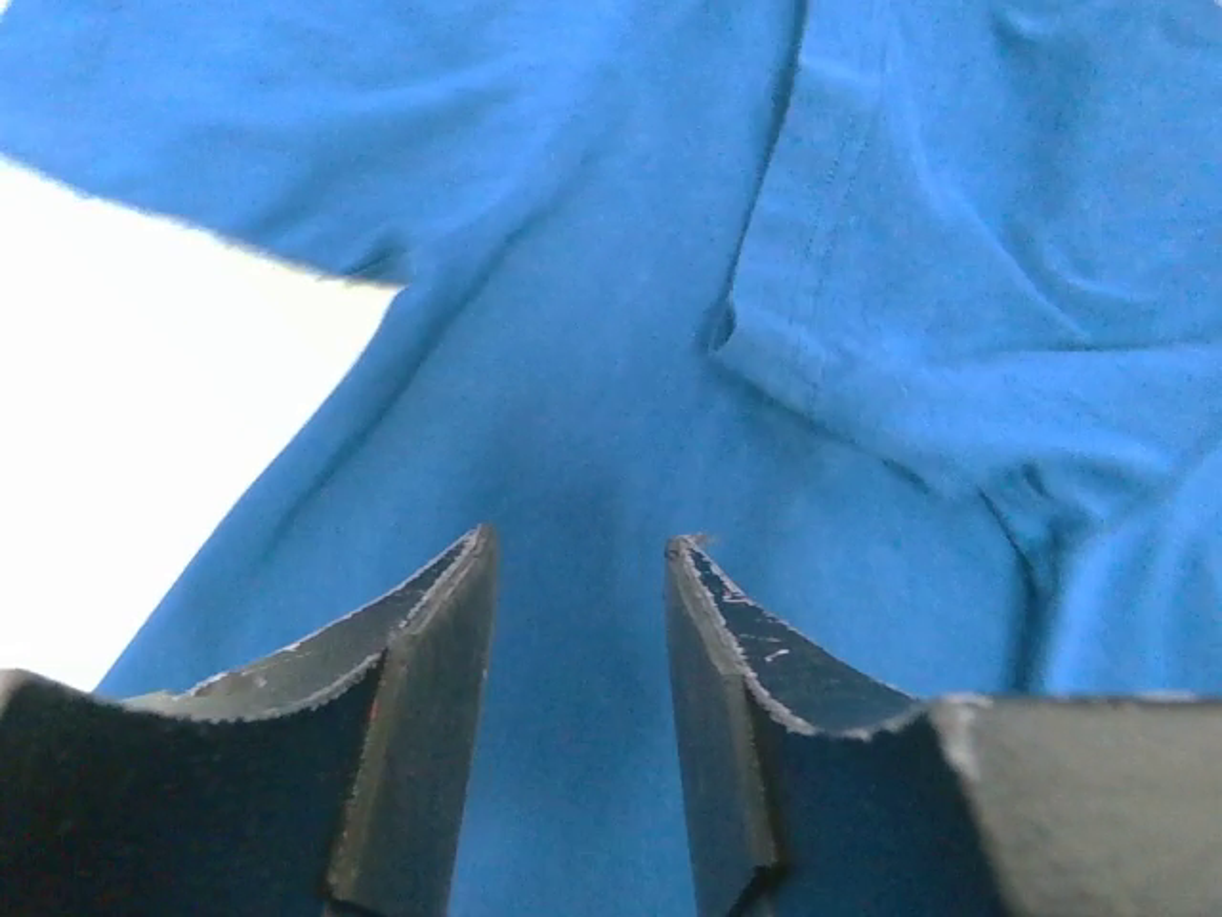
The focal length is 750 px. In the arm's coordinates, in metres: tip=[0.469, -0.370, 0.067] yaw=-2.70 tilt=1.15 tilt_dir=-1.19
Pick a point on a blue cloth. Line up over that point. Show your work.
Blue cloth: at (837, 287)
Going straight down, the gripper lands at: (562, 575)
Gap right in the picture ≈ 0.079 m
Gap up in the picture ≈ 0.087 m
Picture right, in the arm's axes = (cos(yaw), sin(yaw)) = (cos(-2.70), sin(-2.70)) = (-0.904, -0.427)
Picture up, in the arm's axes = (-sin(yaw), cos(yaw)) = (0.427, -0.904)
Move = gap right × picture right + gap up × picture up = 0.079 × (-0.904, -0.427) + 0.087 × (0.427, -0.904) = (-0.034, -0.112) m
Goal = tip + move = (0.469, -0.370) + (-0.034, -0.112) = (0.435, -0.482) m
Length of the move = √((-0.034)² + (-0.112)²) = 0.117 m
Lined up to begin with (within 0.02 m)? 0.117 ≥ 0.02, so no
